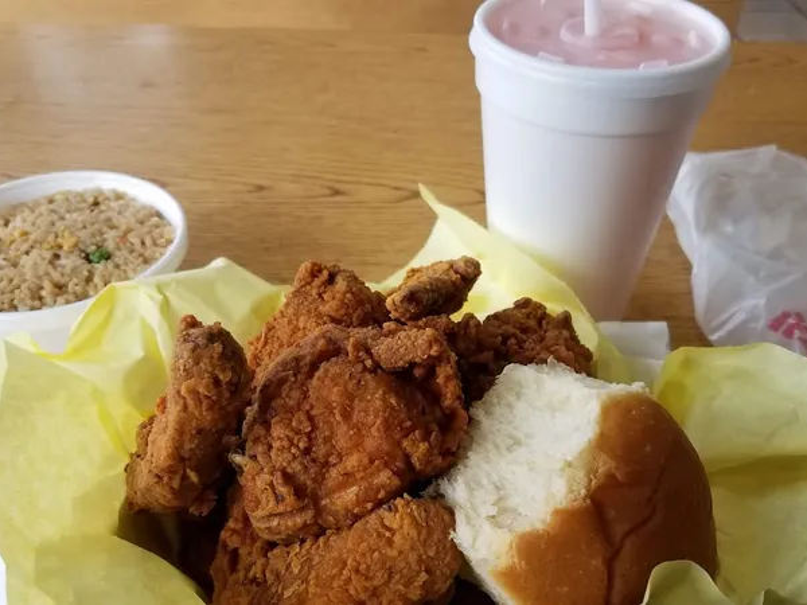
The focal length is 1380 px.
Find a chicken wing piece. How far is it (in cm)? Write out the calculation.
Location: (347, 428)
Opposite edges: (245, 506), (449, 350)
Size in the image = √((449 - 245)² + (506 - 350)²) = 257 px
True size ≈ 9.3 cm
Distance = focal length · true size / size in the image = 1380 · 9.3 / 257 = 49.9 cm
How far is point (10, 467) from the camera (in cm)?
52.1
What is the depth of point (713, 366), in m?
0.599
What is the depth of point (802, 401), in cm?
57.8
